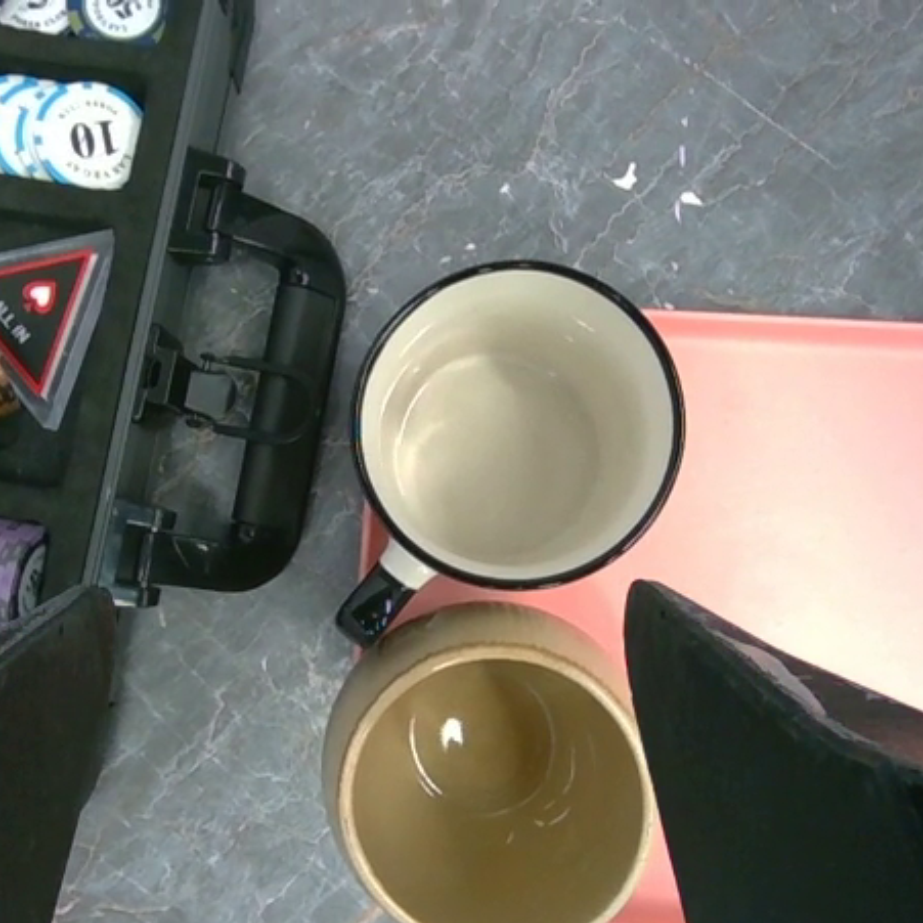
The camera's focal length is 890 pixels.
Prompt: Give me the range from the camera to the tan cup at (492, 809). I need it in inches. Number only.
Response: 12.1

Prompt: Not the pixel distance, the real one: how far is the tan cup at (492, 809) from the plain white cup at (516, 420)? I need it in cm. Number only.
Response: 13.8

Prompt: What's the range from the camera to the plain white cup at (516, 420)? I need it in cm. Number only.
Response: 32.2

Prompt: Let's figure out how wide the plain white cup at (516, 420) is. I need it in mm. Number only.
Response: 88

